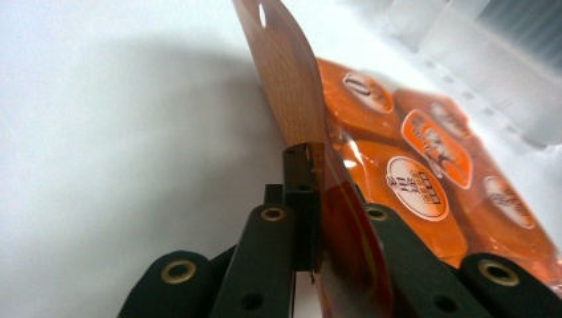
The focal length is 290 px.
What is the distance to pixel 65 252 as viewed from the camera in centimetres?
11.6

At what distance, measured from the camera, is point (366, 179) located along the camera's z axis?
147 mm

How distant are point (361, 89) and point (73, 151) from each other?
0.171m

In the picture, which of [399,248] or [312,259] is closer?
[399,248]

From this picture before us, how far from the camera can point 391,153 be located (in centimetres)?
16.4

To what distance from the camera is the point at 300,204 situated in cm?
8.0

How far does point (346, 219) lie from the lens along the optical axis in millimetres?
69

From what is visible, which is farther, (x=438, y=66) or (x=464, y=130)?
(x=438, y=66)

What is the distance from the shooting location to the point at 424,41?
0.297 meters

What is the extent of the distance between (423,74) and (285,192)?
10.43 inches

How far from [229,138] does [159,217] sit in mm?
61

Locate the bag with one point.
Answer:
(424, 179)

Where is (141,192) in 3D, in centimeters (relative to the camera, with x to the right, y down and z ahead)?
(-6.8, 1.6, 13.8)

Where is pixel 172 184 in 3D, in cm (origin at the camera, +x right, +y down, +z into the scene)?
(-5.5, 1.3, 14.5)

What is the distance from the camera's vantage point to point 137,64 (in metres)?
0.185

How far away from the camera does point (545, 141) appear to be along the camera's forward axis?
0.263m

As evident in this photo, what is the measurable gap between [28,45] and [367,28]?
290 millimetres

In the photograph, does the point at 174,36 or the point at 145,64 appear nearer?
the point at 145,64
